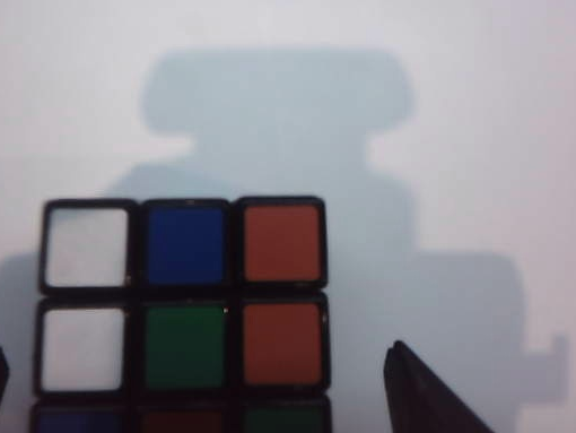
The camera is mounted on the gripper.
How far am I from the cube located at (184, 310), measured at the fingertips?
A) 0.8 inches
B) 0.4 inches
B) 0.4 inches

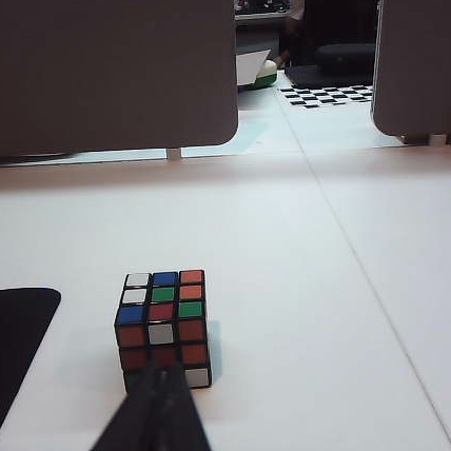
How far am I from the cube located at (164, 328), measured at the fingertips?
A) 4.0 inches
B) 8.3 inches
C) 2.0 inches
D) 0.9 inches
B) 8.3 inches

